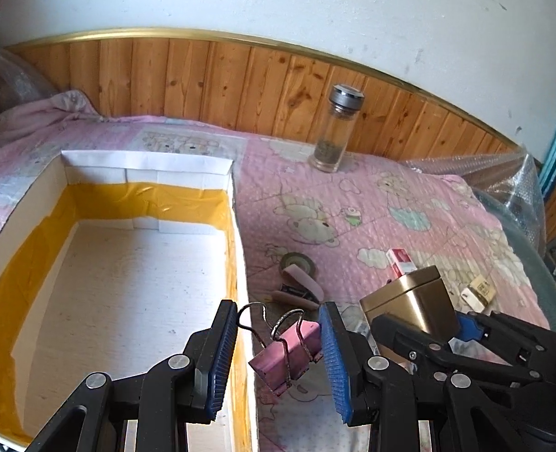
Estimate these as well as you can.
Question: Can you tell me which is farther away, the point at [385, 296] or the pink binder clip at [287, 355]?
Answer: That's the point at [385, 296].

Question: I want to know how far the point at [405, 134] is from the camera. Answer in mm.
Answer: About 690 mm.

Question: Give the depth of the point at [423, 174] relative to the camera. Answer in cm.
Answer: Around 74.3 cm.

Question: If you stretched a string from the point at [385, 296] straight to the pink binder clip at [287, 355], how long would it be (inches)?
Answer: About 3.3 in, straight-line.

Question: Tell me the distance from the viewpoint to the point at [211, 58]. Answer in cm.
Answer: That's 53.4 cm.

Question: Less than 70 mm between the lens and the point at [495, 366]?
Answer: No

